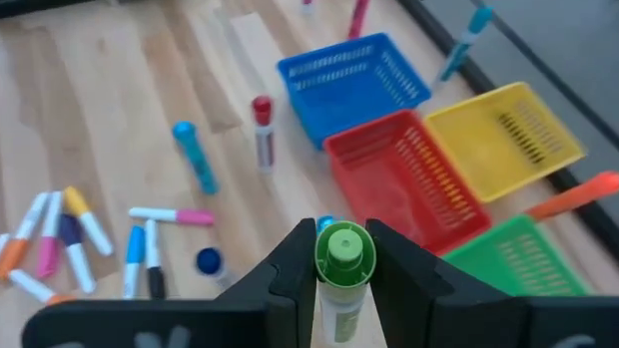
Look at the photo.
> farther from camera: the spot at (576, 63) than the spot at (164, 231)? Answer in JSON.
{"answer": true}
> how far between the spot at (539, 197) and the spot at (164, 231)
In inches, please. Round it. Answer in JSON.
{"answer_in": 17}
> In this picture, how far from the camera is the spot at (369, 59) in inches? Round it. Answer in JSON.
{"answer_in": 17}
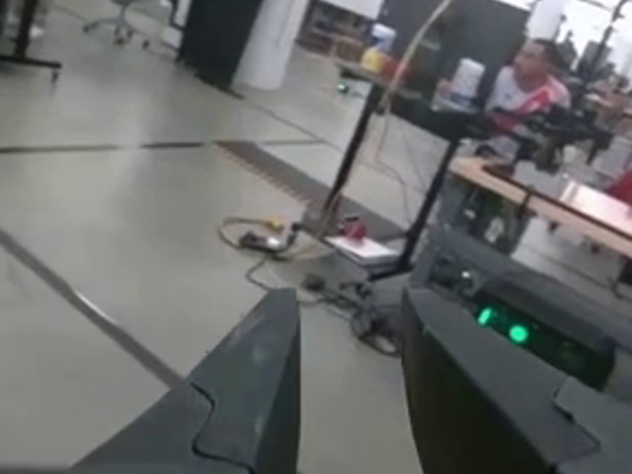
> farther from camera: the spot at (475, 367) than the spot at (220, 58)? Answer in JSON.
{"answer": false}
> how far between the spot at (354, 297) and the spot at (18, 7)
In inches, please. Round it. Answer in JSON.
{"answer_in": 128}
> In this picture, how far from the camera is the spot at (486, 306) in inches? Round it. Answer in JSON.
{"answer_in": 112}
